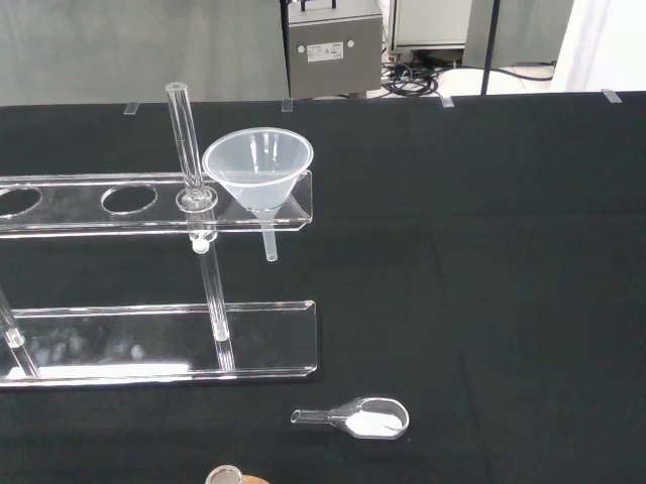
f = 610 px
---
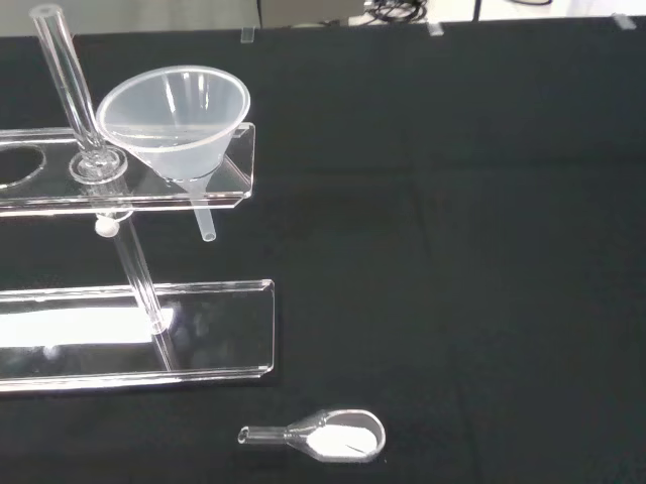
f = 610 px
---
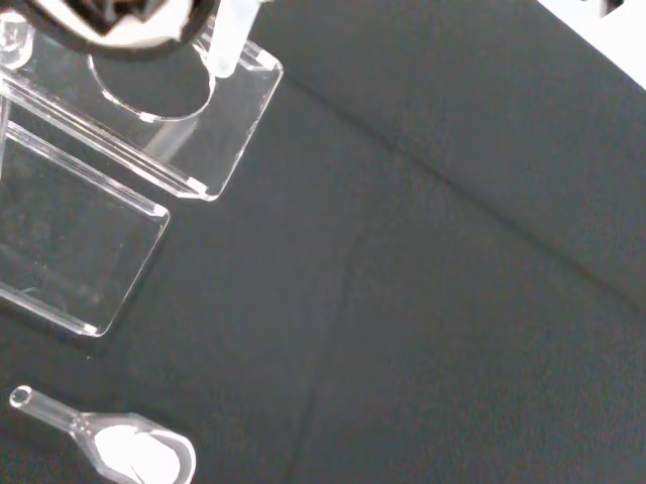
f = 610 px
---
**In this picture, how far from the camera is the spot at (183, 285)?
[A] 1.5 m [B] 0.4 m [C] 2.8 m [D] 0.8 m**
[B]

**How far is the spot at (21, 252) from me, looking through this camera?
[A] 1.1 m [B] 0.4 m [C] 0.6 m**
[B]

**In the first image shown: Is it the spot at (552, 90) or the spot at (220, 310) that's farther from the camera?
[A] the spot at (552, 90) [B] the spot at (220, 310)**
[A]

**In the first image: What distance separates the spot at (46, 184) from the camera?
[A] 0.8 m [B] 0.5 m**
[B]

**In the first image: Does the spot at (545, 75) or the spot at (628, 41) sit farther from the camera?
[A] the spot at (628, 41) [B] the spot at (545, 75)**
[B]

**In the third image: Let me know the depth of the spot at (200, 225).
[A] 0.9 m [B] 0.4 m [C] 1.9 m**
[B]

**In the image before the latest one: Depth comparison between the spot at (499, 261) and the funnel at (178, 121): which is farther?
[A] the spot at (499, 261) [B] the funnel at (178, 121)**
[A]

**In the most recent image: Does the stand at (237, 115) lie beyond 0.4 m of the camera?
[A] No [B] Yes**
[A]

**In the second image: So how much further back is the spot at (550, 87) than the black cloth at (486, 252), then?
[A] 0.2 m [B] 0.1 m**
[A]

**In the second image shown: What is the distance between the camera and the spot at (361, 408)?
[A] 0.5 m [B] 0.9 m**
[A]

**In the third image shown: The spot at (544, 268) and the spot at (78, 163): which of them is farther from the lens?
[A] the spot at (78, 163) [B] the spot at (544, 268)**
[B]

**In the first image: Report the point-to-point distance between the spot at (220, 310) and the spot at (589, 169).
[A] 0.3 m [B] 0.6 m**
[B]

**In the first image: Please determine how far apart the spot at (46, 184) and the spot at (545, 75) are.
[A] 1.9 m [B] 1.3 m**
[A]

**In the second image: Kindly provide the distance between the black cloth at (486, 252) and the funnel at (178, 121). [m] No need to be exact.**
0.3 m

